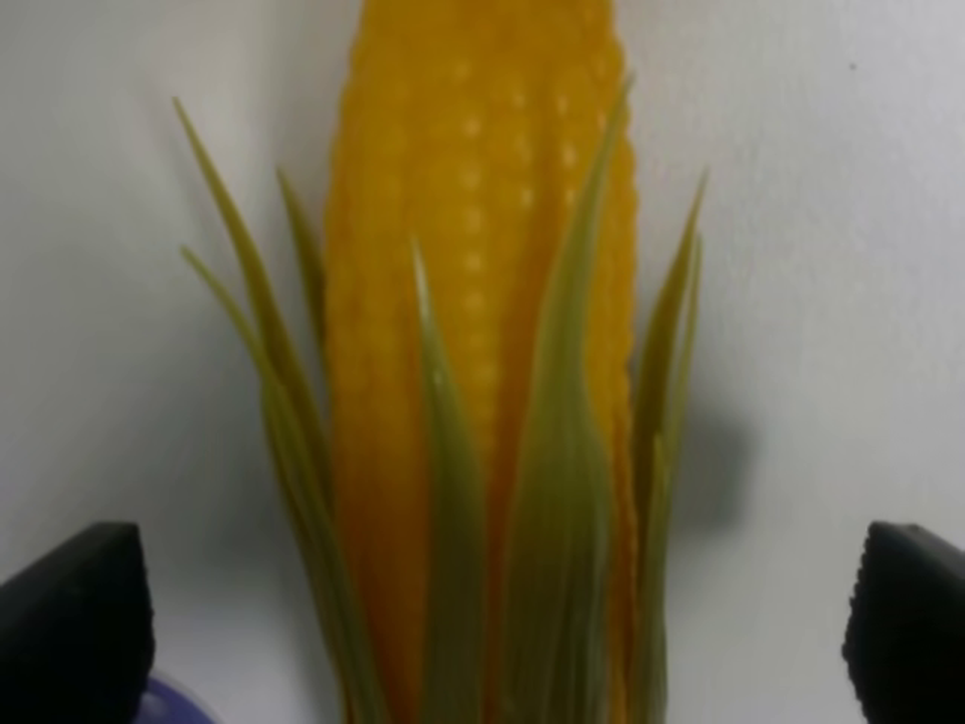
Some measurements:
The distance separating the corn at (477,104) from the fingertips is 2.5 in.
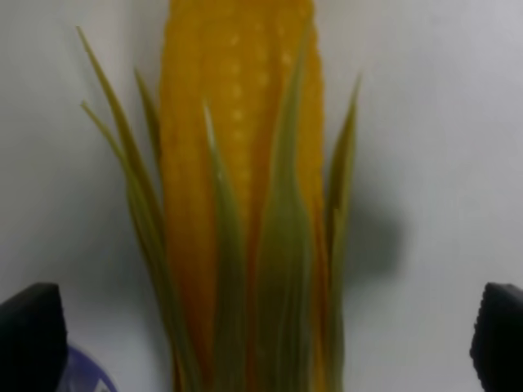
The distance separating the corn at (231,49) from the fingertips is 2.5 in.
